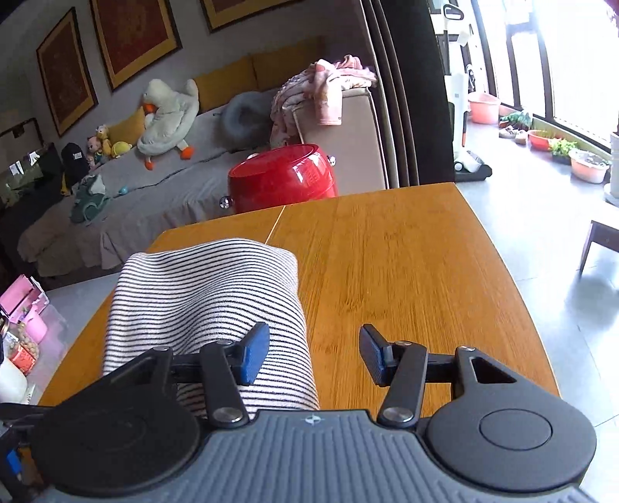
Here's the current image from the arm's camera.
- Tell me: the point at (370, 293) or the point at (336, 98), which is nearer the camera?
= point at (370, 293)
- Tell me: the point at (94, 214) or the point at (279, 211), which is nearer the camera?
= point at (279, 211)
- Tell me: the point at (403, 37) or the point at (231, 349), which is nearer the camera?
= point at (231, 349)
- Along the viewing direction, how far away is the point at (343, 171), in centimeters?
= 85.6
- Please estimate how far the point at (370, 293) lies from the point at (403, 37). [centimeters]
= 121.7
- How far from the point at (231, 349) is the point at (279, 211), in centimeters?
= 37.7
